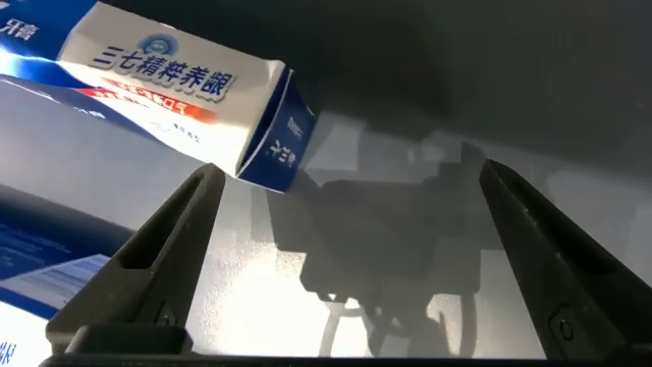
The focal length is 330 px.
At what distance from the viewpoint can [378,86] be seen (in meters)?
0.164

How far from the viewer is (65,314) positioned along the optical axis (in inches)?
2.54

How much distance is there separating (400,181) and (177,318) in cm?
11.1

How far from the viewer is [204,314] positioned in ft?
0.537

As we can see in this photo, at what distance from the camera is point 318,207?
0.531 ft

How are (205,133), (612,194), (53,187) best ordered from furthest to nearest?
(53,187), (612,194), (205,133)

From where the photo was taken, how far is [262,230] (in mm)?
164

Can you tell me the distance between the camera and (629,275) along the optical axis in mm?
71

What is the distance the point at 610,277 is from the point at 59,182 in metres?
0.235

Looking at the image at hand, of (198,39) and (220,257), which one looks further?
(220,257)

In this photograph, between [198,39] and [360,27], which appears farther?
[360,27]

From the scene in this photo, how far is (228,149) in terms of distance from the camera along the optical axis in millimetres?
108

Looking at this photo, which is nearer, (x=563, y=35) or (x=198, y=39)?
(x=198, y=39)

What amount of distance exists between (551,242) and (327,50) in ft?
0.431

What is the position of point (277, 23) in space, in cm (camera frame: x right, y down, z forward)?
(-2.4, -8.2, 17.2)

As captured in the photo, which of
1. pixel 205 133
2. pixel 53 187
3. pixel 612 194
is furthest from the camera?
pixel 53 187

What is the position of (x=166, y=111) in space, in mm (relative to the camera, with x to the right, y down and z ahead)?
(-52, -23, 107)

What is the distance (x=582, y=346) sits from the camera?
0.235ft

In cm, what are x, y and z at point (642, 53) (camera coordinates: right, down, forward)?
(14.8, -5.9, 15.2)

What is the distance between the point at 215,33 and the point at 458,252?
0.546 feet

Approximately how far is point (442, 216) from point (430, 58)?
7.8 cm

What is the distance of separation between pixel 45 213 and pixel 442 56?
0.226 m

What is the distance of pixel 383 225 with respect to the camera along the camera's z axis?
0.518ft
